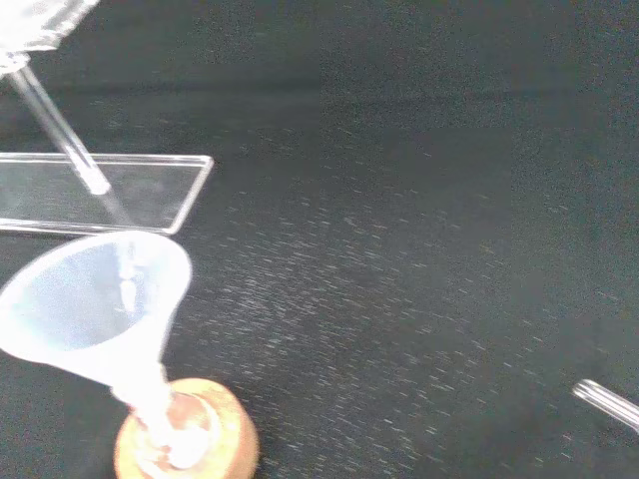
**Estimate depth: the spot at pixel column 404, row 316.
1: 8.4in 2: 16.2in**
2: 16.2in

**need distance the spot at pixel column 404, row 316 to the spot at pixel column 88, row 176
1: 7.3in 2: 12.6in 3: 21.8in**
2: 12.6in

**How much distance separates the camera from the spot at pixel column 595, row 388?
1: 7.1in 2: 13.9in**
2: 13.9in

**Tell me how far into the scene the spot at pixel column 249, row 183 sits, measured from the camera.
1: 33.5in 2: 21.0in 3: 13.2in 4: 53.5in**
2: 21.0in

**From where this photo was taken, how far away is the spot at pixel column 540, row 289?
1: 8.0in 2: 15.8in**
2: 15.8in

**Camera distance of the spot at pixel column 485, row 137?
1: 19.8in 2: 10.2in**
1: 19.8in

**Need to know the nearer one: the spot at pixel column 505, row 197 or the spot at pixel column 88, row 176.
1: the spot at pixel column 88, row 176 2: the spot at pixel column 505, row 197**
2: the spot at pixel column 505, row 197

